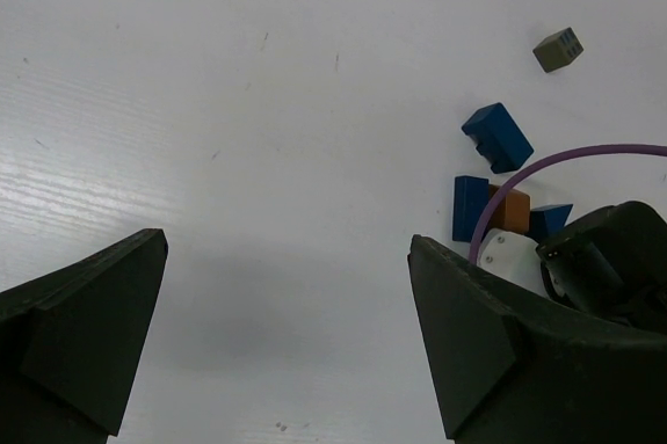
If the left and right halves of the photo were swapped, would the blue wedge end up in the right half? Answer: No.
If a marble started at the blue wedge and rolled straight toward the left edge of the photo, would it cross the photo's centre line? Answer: Yes.
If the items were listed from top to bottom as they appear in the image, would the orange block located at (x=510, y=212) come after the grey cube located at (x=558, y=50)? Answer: Yes.
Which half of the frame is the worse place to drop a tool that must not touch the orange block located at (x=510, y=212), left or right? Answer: Right.
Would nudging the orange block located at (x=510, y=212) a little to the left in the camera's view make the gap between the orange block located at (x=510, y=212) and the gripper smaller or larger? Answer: Smaller.
